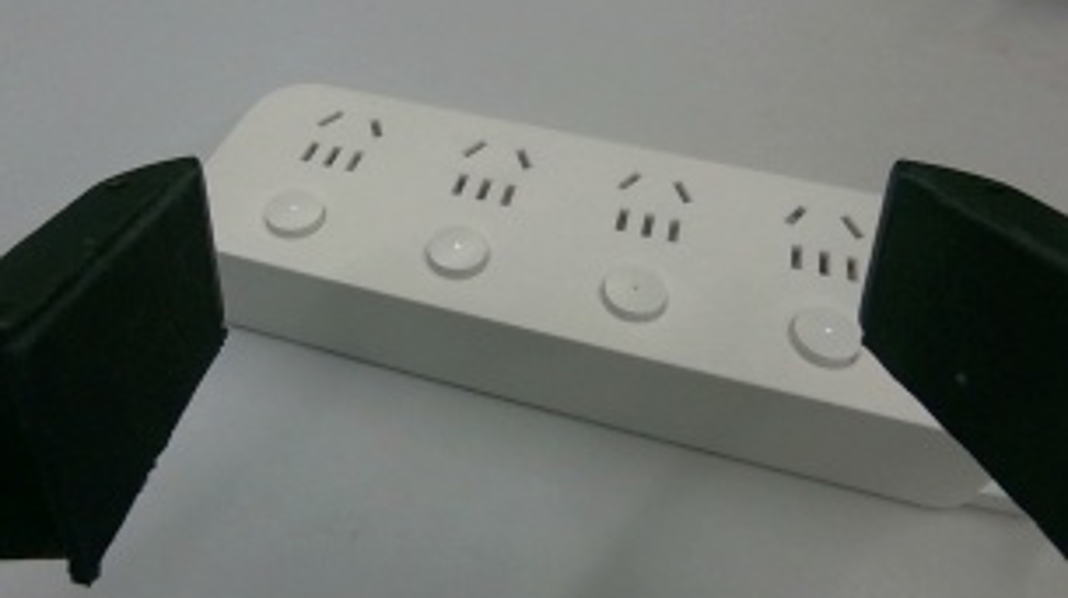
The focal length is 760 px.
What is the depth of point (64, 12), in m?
0.312
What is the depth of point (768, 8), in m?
0.318
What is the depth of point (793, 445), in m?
0.169
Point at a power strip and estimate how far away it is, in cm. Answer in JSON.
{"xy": [618, 285], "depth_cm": 17.3}
